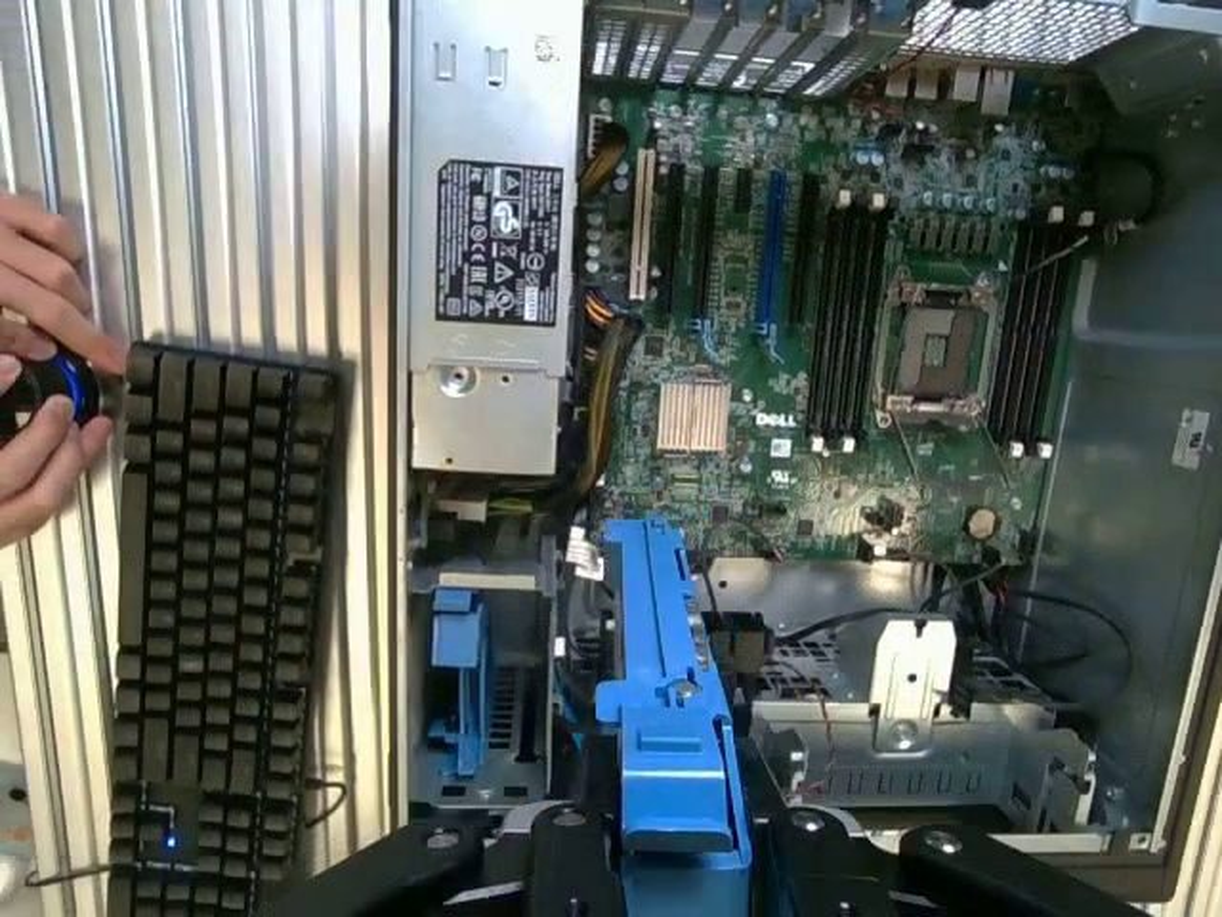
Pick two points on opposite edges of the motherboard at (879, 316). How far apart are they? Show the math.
True size ≈ 29.3 cm
Opposite edges: (627, 311), (1066, 321)
Apparent size = √((1066 − 627)² + (321 − 311)²) = 439 px
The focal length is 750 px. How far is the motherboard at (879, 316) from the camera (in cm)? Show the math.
Distance from the camera = focal length × true size / apparent size = 750 × 29.3 / 439 = 50.1 cm
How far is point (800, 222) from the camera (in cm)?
46.1
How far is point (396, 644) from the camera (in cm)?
34.2
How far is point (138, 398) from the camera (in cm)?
45.1
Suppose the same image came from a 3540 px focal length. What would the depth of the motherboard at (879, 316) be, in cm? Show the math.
Distance from the camera = focal length × true size / apparent size = 3540 × 29.3 / 439 = 236.3 cm
